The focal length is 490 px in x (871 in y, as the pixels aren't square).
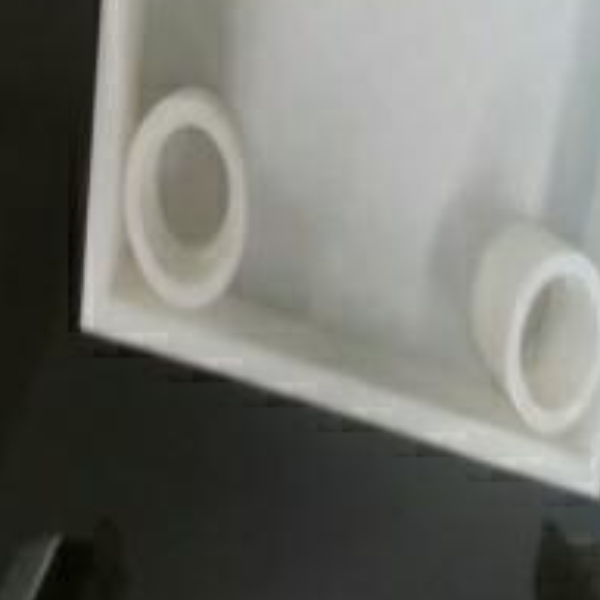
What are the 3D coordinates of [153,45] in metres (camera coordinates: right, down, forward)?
(-0.045, -0.044, 0.152)

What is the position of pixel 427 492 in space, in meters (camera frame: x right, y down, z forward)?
(0.049, 0.042, 0.189)

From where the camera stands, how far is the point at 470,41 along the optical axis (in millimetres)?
162

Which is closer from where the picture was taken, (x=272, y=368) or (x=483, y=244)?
(x=272, y=368)

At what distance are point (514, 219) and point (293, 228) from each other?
0.078 m

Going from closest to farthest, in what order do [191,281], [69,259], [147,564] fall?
[191,281]
[69,259]
[147,564]

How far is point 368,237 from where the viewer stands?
6.67 inches

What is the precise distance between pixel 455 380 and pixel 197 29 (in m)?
0.111

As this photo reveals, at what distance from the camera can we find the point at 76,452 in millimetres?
172

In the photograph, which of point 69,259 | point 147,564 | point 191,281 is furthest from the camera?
point 147,564

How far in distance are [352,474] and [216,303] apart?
0.065 meters

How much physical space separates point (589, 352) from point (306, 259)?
0.095 m

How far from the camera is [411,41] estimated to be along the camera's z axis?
0.160m

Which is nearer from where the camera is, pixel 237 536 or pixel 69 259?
pixel 69 259

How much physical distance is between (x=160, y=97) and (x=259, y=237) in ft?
0.132

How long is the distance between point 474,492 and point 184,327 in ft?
0.386

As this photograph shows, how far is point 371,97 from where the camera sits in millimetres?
162

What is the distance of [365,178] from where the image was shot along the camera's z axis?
16.6 centimetres

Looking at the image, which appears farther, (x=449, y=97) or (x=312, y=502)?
(x=312, y=502)

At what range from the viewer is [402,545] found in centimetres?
19.1

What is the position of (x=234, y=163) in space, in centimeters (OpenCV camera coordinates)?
(-1.8, -2.1, 13.4)

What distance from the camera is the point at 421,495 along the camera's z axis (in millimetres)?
189

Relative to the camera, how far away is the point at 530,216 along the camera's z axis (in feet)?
0.571
